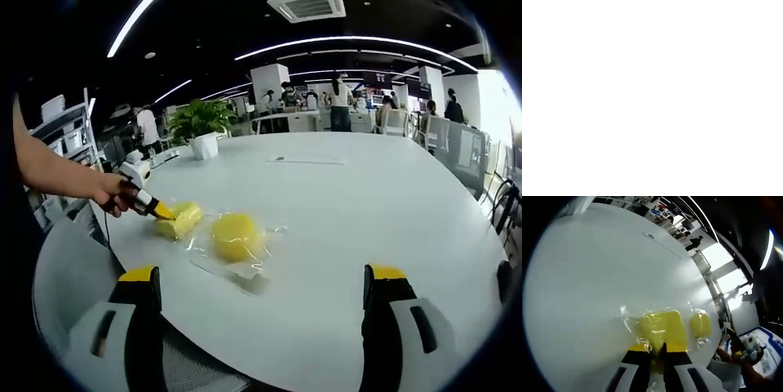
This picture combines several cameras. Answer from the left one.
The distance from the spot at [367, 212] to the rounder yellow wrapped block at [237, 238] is 24 cm.
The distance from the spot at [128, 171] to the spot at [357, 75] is 641 cm.
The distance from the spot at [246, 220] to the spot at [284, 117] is 338 cm.
